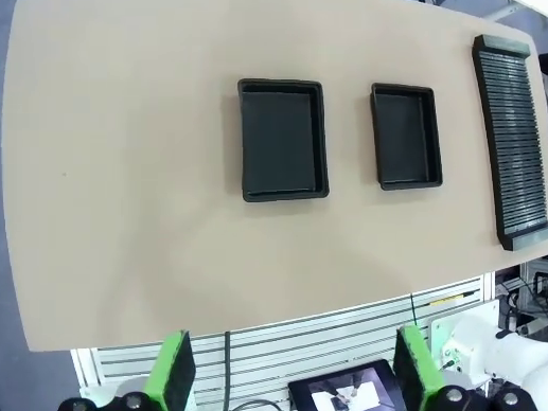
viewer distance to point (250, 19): 598 mm.
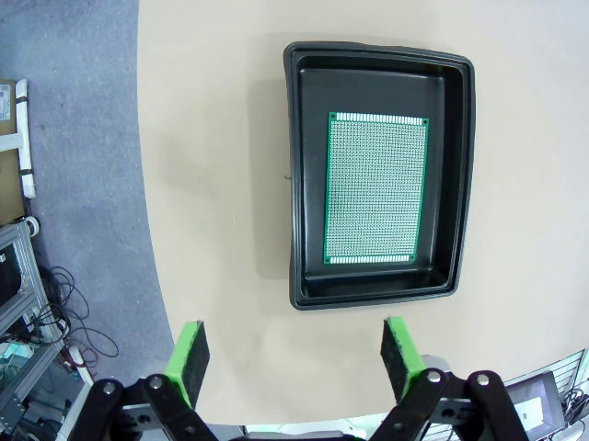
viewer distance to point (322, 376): 309 mm.
